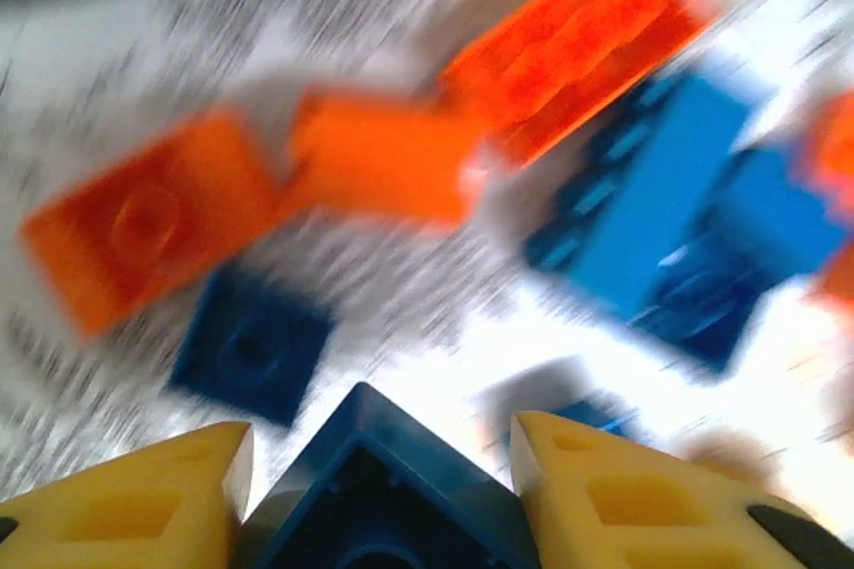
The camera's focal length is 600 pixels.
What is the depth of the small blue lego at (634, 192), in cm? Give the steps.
Physical size ≈ 5.8 cm
Opposite edges: (578, 287), (704, 77)
Apparent size = √((704 − 578)² + (287 − 77)²) = 245 px
Depth = focal length × physical size ÷ apparent size = 600 × 5.8 ÷ 245 = 14.2 cm
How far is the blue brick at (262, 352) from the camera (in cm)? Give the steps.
Physical size ≈ 3.1 cm
Opposite edges: (193, 323), (312, 373)
Apparent size = √((312 − 193)² + (373 − 323)²) = 129 px
Depth = focal length × physical size ÷ apparent size = 600 × 3.1 ÷ 129 = 14.4 cm
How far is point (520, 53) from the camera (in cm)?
14.8
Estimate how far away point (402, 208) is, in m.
0.140
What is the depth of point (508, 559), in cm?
6.9
